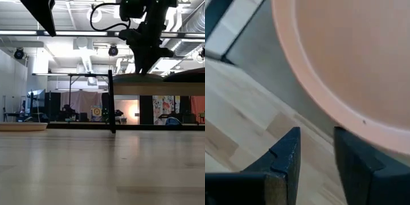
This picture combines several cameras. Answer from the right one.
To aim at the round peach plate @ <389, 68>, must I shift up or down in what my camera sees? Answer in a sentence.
Judging by the wrist camera, the tool tip reaches alignment with the round peach plate @ <389, 68> by moving up.

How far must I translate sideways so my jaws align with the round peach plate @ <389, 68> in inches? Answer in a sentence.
The TCP must translate sideways to align with the round peach plate @ <389, 68>, by 1.8 in right.

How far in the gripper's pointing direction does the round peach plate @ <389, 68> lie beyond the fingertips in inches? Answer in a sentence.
Measured along the approach axis, the fingertips are short of the round peach plate @ <389, 68> by 0.9 in.

